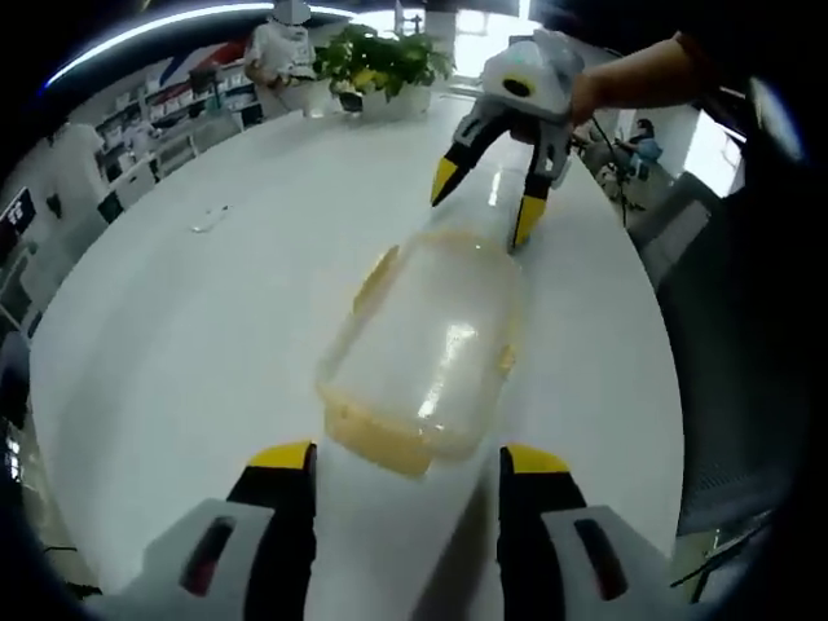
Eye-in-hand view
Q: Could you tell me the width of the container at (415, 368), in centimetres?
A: around 11.7 centimetres
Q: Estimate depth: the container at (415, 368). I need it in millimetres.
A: around 173 millimetres
